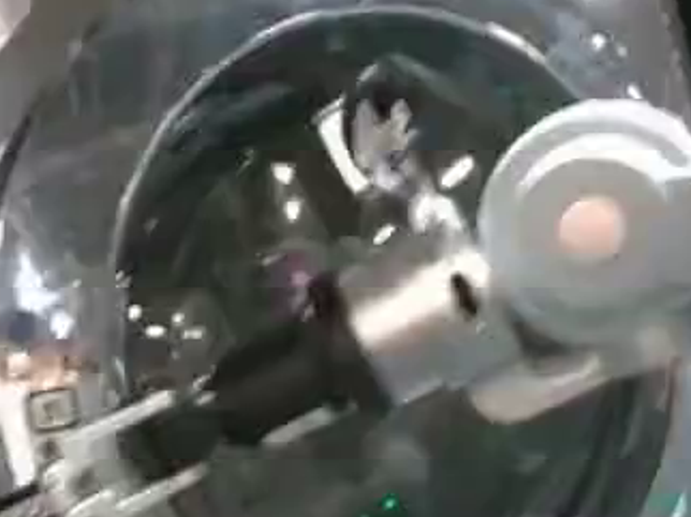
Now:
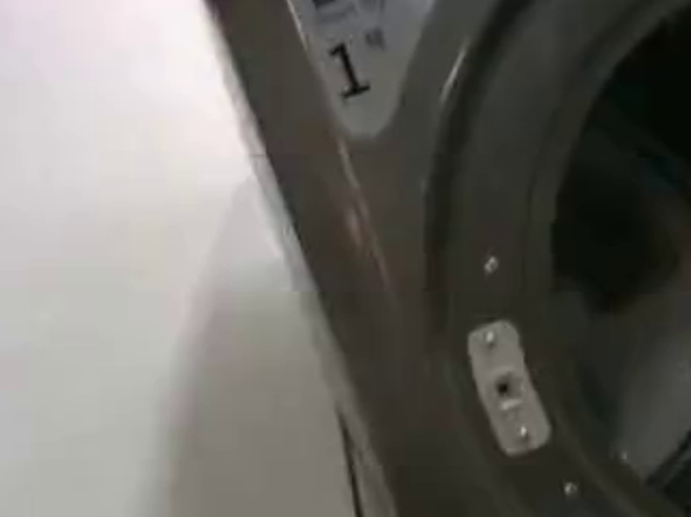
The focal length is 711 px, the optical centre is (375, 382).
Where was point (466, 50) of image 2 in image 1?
[14, 126]
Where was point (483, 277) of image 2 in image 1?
[35, 342]
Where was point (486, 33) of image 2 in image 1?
[33, 112]
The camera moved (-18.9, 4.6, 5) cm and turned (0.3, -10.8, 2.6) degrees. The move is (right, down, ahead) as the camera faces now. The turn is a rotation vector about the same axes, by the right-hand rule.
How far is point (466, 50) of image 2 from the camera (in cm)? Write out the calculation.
Same point in image 1: (14, 126)
Lens distortion: small
Without the rotation = (14, 126) rotated by (-0.3, 10.8, -2.6) degrees = (160, 161)
Disparity in x = 160 − 466 = -306 px
Pixels from centre = 160 − 375 = -215 px
Depth = (focal length × move right − pixels from centre × move ahead) ÷ disparity = (711 × (-18.9) − (-215) × 5) ÷ (-306) = (-13437.9 − (-1075)) ÷ (-306) = -12362.9 ÷ (-306) = 40.4 cm
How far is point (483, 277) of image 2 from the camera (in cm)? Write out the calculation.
Same point in image 1: (35, 342)
Lens distortion: small
Without the rotation = (35, 342) rotated by (-0.3, 10.8, -2.6) degrees = (186, 360)
Disparity in x = 186 − 483 = -297 px
Pixels from centre = 186 − 375 = -189 px
Depth = (focal length × move right − pixels from centre × move ahead) ÷ disparity = (711 × (-18.9) − (-189) × 5) ÷ (-297) = (-13437.9 − (-945)) ÷ (-297) = -12492.9 ÷ (-297) = 42.1 cm
